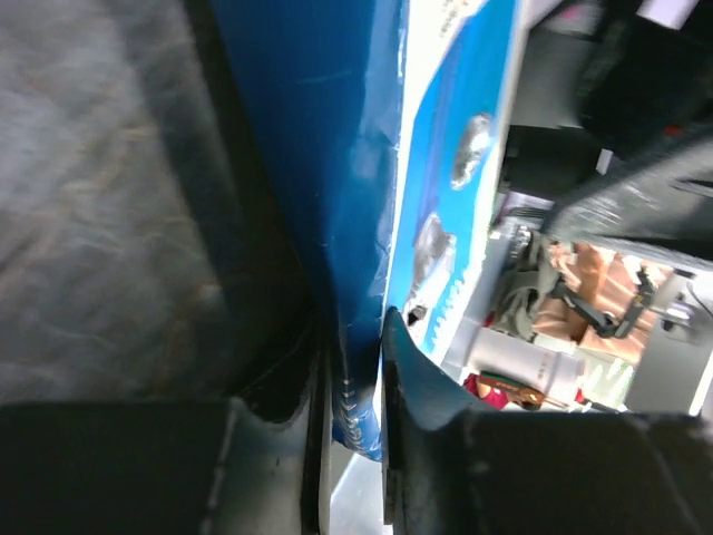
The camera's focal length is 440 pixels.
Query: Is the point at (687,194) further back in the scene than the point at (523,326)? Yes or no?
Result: No
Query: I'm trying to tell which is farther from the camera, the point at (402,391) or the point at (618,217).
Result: point at (618,217)
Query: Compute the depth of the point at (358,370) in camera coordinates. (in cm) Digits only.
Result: 12.1
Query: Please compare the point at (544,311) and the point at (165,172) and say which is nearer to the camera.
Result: point at (165,172)
